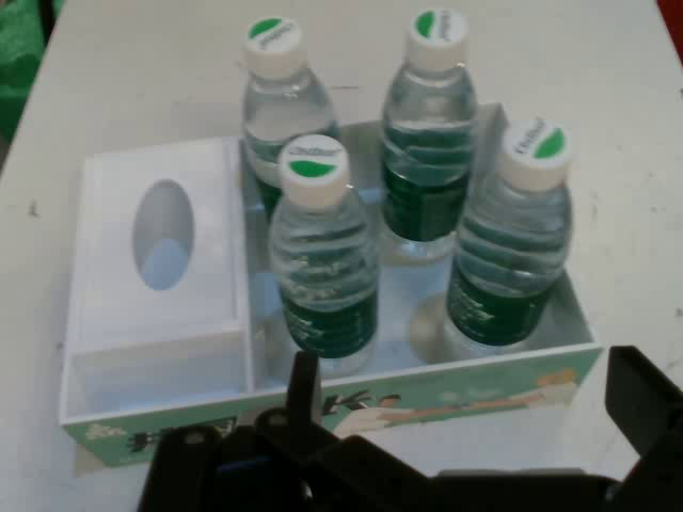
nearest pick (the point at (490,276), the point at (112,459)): the point at (490,276)
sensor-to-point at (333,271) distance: 33.4 cm
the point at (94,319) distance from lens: 38.6 cm
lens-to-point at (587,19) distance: 62.4 cm
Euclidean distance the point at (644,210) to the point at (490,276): 21.8 cm
